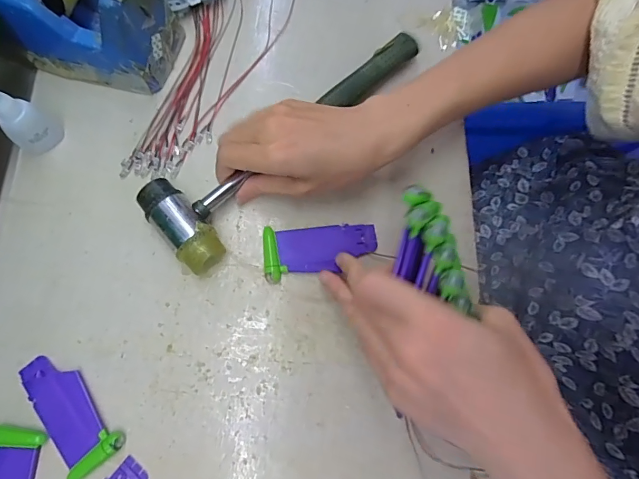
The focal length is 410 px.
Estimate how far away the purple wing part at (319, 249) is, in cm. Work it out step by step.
Edge pixels: (262, 251), (376, 249)
True size ~ 9.0 cm
Size in the image = sqrt((376 - 262)**2 + (251 - 249)**2) = 114 px
Depth = focal length * true size / size in the image = 410 * 9.0 / 114 = 32.4 cm
